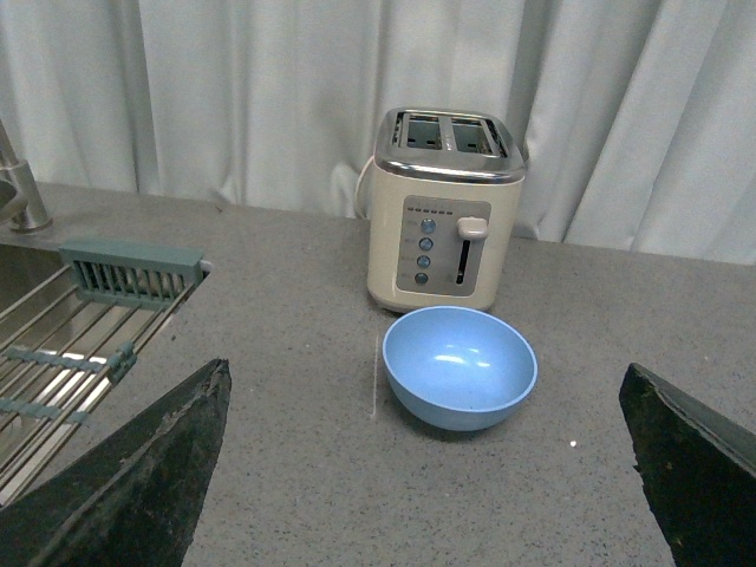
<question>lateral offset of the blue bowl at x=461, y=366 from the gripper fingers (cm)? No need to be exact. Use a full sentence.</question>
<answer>The lateral move that lines the hand up with the blue bowl is 7 centimetres right.</answer>
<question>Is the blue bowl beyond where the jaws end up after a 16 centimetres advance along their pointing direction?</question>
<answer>Yes</answer>
